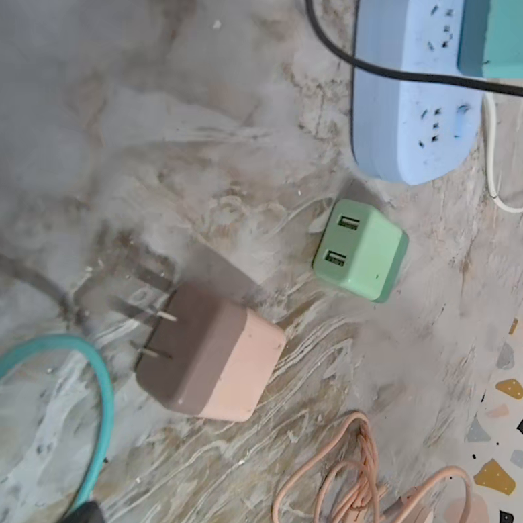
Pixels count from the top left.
For the pink wall adapter at (205, 368) versus the green adapter at (357, 262), the deeper object is the green adapter.
Measured from the camera, the teal charger at (518, 19) is 20.5 centimetres away.
A string stretched from the teal charger at (518, 19) to the pink wall adapter at (205, 368) would measure 19.5 centimetres.
The width across the pink wall adapter at (205, 368) works out to 4.8 centimetres.
